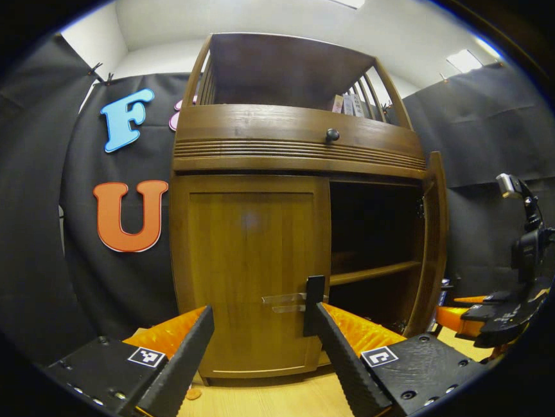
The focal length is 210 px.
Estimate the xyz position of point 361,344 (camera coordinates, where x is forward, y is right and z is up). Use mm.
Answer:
(78, 45, -79)

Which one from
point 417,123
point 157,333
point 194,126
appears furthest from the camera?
point 417,123

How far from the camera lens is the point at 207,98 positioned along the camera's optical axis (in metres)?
0.547

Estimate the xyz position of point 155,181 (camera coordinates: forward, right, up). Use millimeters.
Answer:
(659, -449, 118)

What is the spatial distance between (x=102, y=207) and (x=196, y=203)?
57.7cm

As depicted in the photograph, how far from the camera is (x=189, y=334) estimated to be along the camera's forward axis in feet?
0.297

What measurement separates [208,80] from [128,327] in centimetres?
113.1

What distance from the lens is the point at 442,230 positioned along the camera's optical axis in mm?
331

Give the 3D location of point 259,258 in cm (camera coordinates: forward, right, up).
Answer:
(32.2, -2.8, -9.1)

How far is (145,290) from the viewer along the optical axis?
2.026 ft

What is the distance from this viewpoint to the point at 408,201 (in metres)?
0.441

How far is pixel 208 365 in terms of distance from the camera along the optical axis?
0.295 meters

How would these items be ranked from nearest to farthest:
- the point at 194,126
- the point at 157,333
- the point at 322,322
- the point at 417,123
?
the point at 157,333, the point at 322,322, the point at 194,126, the point at 417,123

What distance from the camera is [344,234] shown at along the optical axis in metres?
0.630

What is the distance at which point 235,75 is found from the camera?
0.589 meters

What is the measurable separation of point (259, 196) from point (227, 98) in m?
0.631

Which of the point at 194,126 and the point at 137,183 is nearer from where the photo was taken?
the point at 194,126

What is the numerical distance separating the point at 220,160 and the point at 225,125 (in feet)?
0.253

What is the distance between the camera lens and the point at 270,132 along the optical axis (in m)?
0.330

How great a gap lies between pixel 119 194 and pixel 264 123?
62.6 centimetres

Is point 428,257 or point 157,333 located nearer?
point 157,333

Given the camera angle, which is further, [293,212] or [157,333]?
[293,212]

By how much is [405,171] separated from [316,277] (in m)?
0.306
